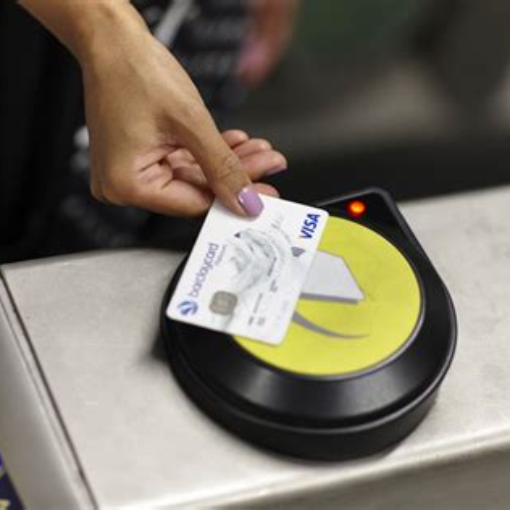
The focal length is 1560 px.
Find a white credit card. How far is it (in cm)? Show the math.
Pixel: (249, 270)
Endpoints: (189, 323), (318, 209)
Size in pixels = √((318 - 189)² + (323 - 209)²) = 172 px
Actual size ≈ 8.3 cm
Depth = focal length · actual size / size in pixels = 1560 · 8.3 / 172 = 75.3 cm
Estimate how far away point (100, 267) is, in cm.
78.2
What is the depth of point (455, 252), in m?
0.823
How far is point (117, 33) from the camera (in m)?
0.809
